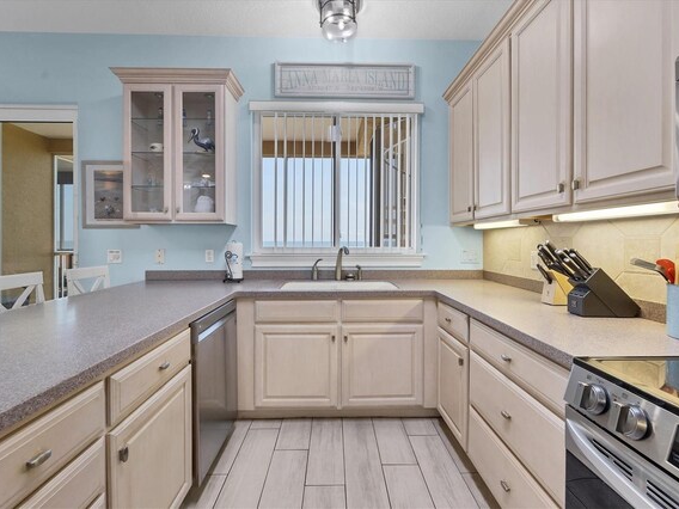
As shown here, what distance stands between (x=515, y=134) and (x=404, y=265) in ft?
4.30

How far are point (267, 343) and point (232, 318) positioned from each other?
0.91 ft

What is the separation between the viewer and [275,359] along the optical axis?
90.6 inches

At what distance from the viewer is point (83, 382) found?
857mm

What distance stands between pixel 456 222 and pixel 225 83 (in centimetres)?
190

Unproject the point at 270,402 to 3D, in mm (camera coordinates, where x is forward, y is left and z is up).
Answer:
(2308, 434, -931)

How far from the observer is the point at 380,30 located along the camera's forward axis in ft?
8.93

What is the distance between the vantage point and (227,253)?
2662 mm

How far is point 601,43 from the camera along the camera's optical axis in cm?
127

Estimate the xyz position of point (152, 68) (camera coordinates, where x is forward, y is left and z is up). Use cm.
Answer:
(244, 124, 124)

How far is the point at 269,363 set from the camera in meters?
2.31

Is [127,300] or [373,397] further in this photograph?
[373,397]

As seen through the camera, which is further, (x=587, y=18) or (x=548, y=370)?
(x=587, y=18)

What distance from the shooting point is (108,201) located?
278 cm

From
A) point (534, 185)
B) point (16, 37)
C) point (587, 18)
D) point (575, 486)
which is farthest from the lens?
point (16, 37)

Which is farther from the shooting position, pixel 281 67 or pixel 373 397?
pixel 281 67

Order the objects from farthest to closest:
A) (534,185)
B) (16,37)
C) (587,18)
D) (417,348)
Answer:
(16,37) → (417,348) → (534,185) → (587,18)

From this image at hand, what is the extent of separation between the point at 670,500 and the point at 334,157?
8.53ft

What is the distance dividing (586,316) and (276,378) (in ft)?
5.58

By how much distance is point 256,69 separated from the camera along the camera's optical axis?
284cm

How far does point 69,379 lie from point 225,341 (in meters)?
1.24

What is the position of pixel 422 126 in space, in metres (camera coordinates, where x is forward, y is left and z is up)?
(2.90, -0.66, 1.02)

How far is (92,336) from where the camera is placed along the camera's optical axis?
1152 mm
